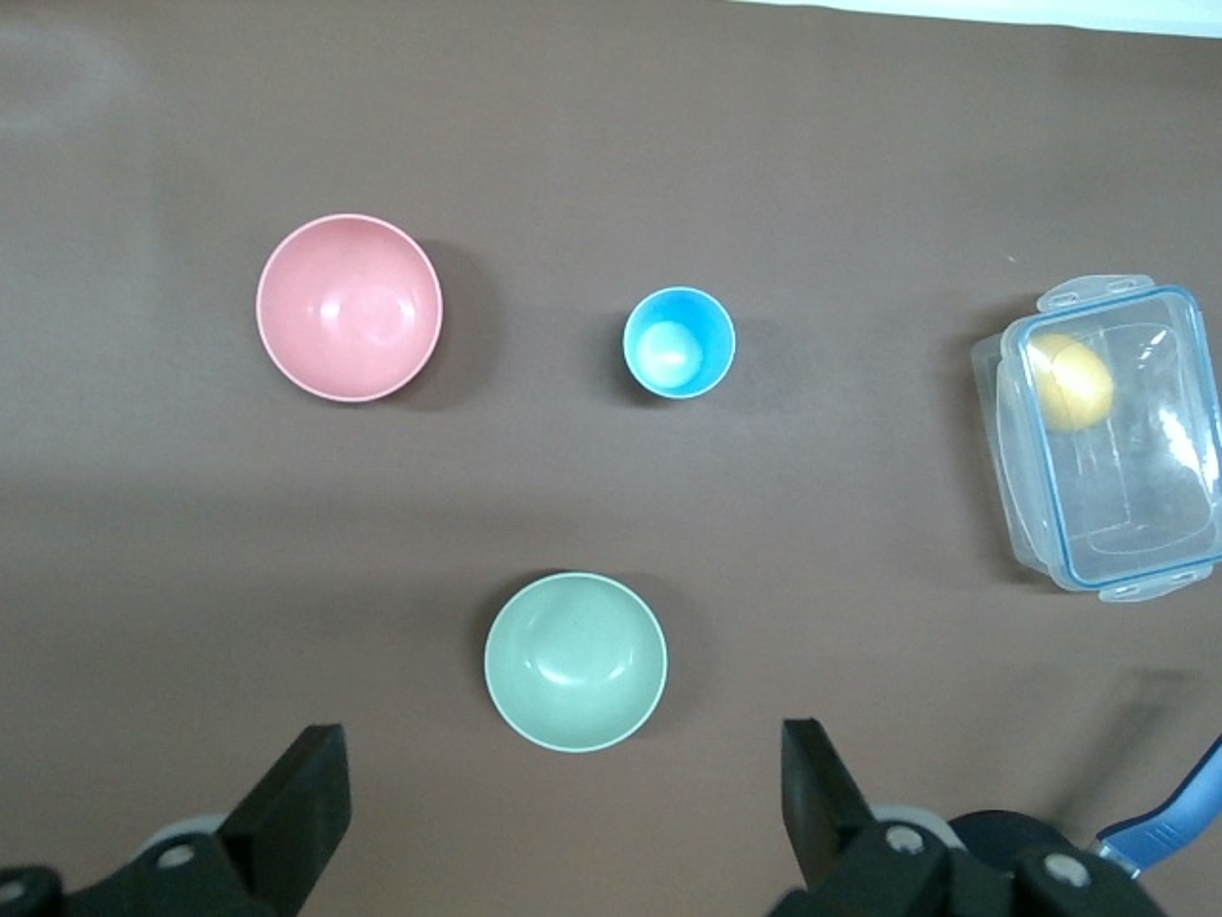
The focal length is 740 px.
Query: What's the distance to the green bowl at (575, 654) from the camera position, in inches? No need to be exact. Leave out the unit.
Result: 23
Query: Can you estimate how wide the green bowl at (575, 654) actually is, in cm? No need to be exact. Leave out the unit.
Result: 13
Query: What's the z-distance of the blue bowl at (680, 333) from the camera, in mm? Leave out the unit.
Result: 572
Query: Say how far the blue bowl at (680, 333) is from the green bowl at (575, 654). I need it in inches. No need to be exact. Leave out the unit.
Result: 10
